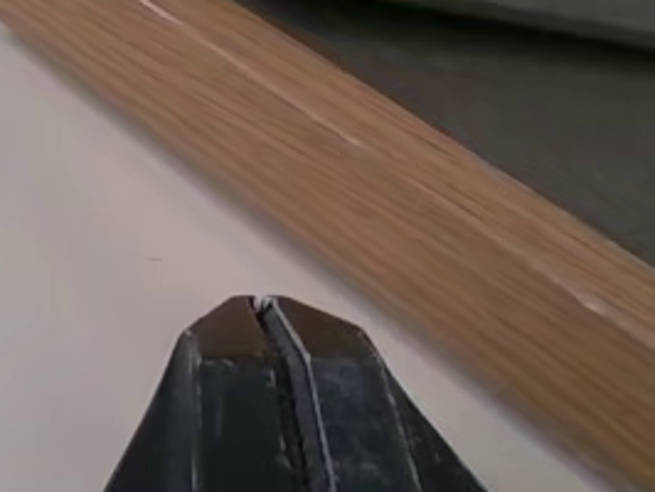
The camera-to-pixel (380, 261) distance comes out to 12.6 cm.
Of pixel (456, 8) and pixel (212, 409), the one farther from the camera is pixel (456, 8).
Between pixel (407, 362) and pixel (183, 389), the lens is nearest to pixel (183, 389).
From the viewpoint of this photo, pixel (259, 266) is 13.3 cm away.
